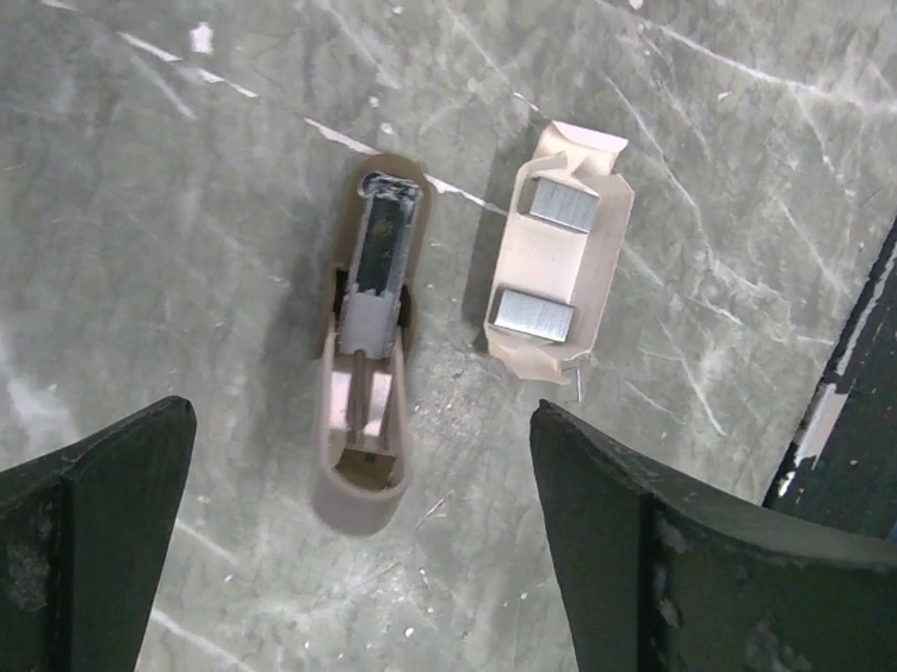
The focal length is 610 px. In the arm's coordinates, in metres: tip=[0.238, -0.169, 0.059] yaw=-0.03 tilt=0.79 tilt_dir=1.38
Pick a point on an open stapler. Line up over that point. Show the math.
Open stapler: at (366, 350)
Spot straight below the gripper: (356, 406)
Offset right in the picture ≈ 0.006 m
Offset up in the picture ≈ 0.011 m
Picture right, in the arm's axes = (cos(yaw), sin(yaw)) = (cos(-0.03), sin(-0.03)) = (1.000, -0.030)
Picture up, in the arm's axes = (-sin(yaw), cos(yaw)) = (0.030, 1.000)
Move = offset right × picture right + offset up × picture up = 0.006 × (1.000, -0.030) + 0.011 × (0.030, 1.000) = (0.006, 0.011) m
Goal = tip + move = (0.238, -0.169) + (0.006, 0.011) = (0.244, -0.158) m
Length of the move = √(0.006² + 0.011²) = 0.013 m
Already lined up (within 0.02 m)? 0.013 < 0.02, so yes
